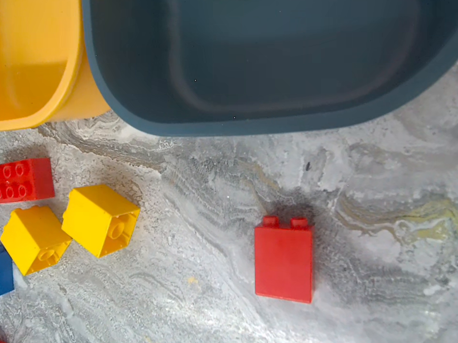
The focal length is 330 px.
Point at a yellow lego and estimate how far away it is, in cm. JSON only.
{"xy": [99, 218], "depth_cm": 21.8}
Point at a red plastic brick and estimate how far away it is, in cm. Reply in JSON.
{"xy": [282, 244], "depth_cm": 18.1}
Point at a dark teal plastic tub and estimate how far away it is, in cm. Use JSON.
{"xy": [366, 6], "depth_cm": 16.0}
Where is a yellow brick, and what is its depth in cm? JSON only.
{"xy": [35, 240], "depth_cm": 25.1}
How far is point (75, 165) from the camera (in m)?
0.266
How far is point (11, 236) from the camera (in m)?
0.263
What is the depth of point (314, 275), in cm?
19.1
